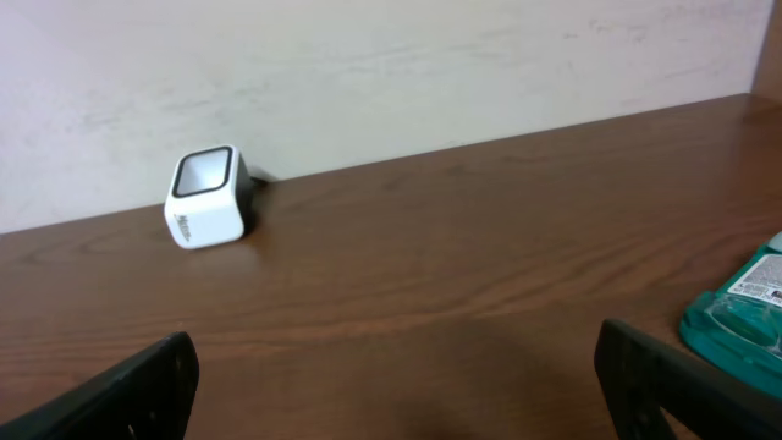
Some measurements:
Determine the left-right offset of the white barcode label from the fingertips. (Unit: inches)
Right by 9.5 inches.

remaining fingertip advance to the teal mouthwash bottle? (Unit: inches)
4.9 inches.

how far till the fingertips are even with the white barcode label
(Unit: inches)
5.7 inches.

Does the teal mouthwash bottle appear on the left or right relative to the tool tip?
Right.

